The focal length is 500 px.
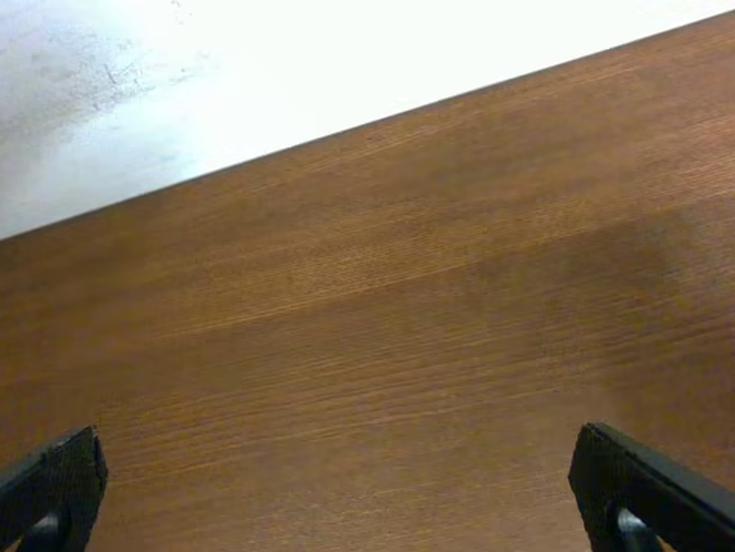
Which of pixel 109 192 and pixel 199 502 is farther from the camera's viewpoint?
pixel 109 192

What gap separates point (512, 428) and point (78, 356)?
14.57 inches

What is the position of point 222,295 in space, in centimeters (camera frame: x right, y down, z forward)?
(-12.5, 1.7, 42.3)

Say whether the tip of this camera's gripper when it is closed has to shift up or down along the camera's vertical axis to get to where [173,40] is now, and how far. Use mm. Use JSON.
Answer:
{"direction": "up", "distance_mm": 187}

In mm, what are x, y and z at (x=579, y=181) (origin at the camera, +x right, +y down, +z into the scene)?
(166, -74, 397)

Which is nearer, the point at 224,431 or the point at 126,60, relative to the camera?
the point at 126,60

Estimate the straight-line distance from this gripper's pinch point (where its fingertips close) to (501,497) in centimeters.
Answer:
29.3

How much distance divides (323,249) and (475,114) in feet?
0.567

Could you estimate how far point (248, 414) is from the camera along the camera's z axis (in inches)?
15.36

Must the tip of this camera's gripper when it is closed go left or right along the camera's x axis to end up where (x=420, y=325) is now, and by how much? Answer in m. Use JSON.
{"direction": "right", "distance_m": 0.046}

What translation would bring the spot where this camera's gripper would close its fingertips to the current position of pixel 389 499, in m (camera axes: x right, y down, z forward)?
(0.022, 0.126, 0.261)

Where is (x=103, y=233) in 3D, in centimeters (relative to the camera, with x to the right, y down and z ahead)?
(-25.3, -4.0, 46.2)

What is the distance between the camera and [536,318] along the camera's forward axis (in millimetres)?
374

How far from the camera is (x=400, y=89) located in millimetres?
413

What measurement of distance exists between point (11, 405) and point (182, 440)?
6.96 inches

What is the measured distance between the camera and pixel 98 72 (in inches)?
12.80

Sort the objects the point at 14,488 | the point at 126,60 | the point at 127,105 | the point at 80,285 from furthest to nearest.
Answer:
1. the point at 80,285
2. the point at 127,105
3. the point at 126,60
4. the point at 14,488

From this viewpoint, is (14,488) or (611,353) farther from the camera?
(611,353)

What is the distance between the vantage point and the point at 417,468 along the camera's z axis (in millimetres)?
359

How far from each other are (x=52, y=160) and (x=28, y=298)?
5.81 inches

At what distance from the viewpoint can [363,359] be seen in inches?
15.23

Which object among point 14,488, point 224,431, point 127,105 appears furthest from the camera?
point 224,431

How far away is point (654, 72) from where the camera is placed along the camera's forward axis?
41.1 cm

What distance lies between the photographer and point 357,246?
0.414 m

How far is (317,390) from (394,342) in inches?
2.76

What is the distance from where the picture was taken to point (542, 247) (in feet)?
1.271

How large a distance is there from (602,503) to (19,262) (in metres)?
0.545
